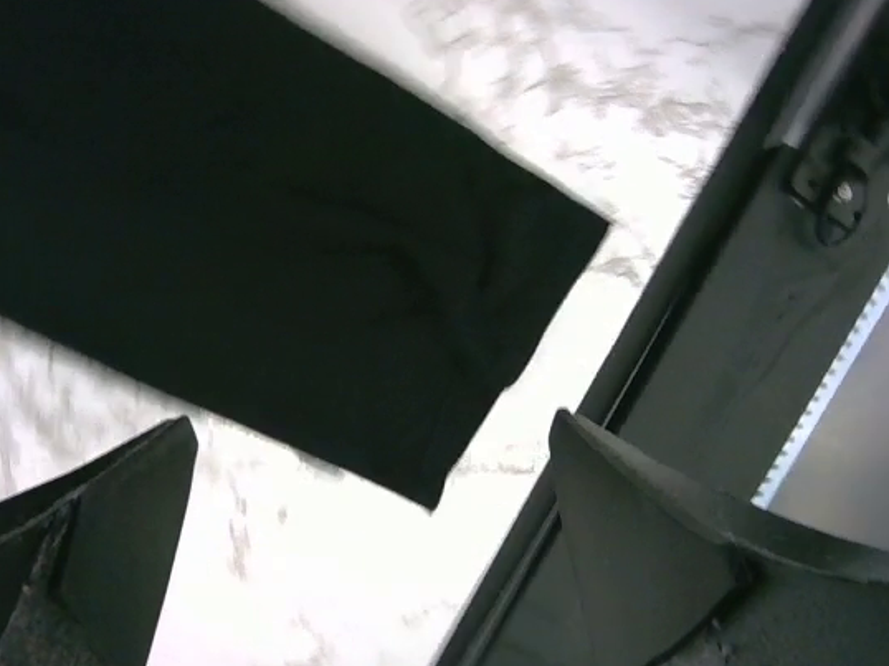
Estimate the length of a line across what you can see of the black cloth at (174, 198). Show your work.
Actual size ≈ 22.2 cm
Edge pixels: (100, 361), (263, 7)
Size in the image = √((263 − 100)² + (361 − 7)²) = 390 px
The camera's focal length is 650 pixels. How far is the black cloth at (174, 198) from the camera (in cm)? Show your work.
Depth = focal length × actual size ÷ size in the image = 650 × 22.2 ÷ 390 = 37.0 cm
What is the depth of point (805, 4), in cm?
40.7
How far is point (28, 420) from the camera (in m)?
0.377
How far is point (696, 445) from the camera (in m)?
0.434
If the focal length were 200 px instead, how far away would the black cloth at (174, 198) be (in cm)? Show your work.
Depth = focal length × actual size ÷ size in the image = 200 × 22.2 ÷ 390 = 11.4 cm
